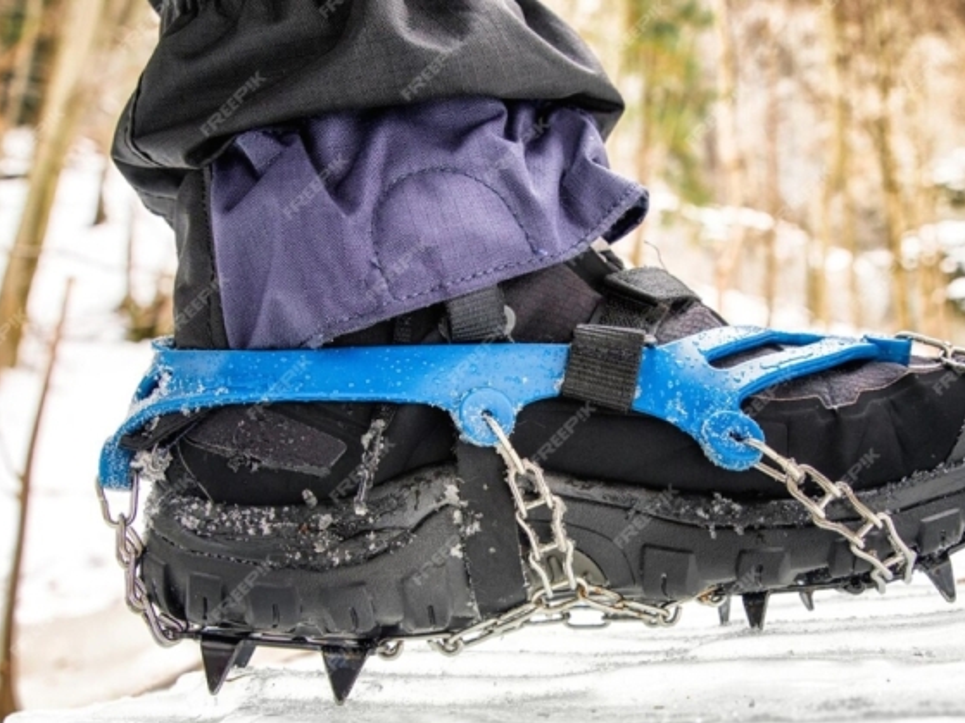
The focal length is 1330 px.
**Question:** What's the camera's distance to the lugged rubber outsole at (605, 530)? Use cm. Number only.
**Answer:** 42.7

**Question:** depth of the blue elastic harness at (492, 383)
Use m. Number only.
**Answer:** 0.413

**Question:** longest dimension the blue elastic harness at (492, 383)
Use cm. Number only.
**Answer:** 24.5

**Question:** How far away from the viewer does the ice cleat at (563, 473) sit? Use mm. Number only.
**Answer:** 428

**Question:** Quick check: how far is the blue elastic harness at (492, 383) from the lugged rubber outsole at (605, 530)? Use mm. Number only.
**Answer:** 60

